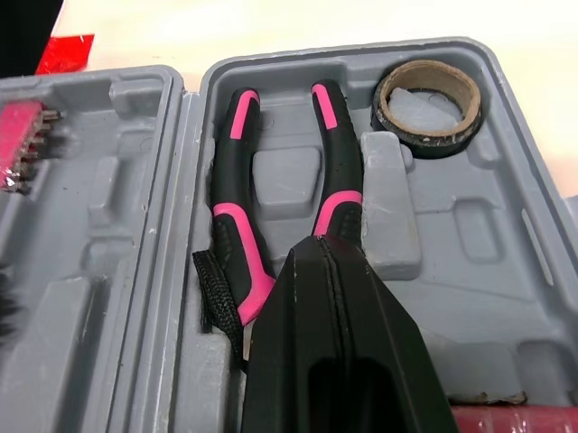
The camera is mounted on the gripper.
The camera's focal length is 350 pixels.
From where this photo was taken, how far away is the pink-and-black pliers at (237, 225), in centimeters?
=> 11.2 cm.
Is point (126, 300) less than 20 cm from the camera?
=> Yes.
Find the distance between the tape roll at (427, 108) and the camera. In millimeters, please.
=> 135 mm.
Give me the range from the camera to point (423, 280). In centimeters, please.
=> 10.8 cm.
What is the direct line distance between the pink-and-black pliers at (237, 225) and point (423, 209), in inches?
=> 2.5 in.
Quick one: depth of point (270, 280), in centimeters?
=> 10.3 cm.
